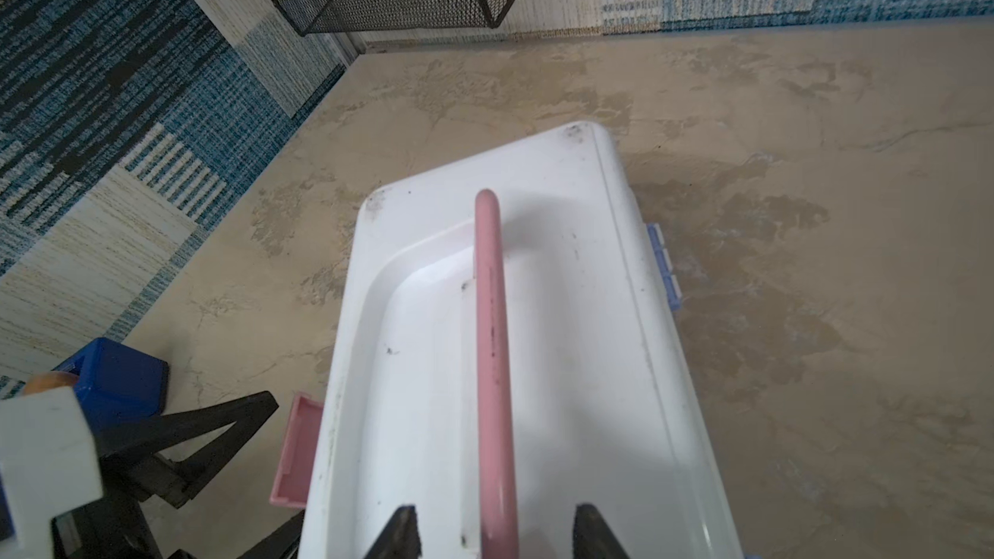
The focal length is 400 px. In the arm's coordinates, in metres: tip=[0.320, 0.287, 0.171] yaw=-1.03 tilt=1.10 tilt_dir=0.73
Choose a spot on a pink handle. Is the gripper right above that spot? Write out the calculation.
Pink handle: at (495, 411)
Where the gripper would land: (490, 534)
Offset right in the picture ≈ 0.004 m
Offset up in the picture ≈ 0.026 m
Picture right, in the arm's axes = (cos(yaw), sin(yaw)) = (cos(-1.03), sin(-1.03)) = (0.515, -0.857)
Picture up, in the arm's axes = (-sin(yaw), cos(yaw)) = (0.857, 0.515)
Move = offset right × picture right + offset up × picture up = 0.004 × (0.515, -0.857) + 0.026 × (0.857, 0.515) = (0.024, 0.010) m
Target = tip + move = (0.320, 0.287) + (0.024, 0.010) = (0.344, 0.297) m
Length of the move = √(0.024² + 0.010²) = 0.026 m
Lined up (within 0.02 m)? 0.026 ≥ 0.02, so no
